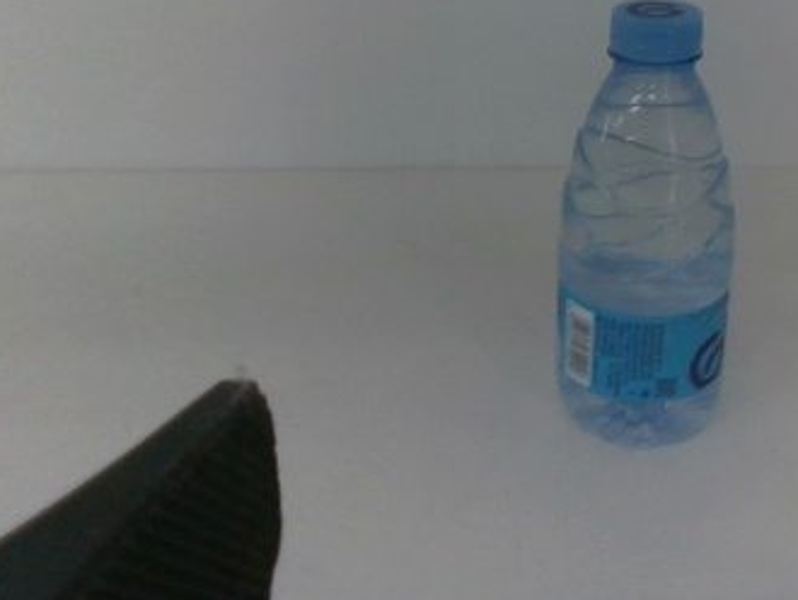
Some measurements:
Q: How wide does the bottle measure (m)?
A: 0.063
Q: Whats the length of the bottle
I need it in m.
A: 0.170
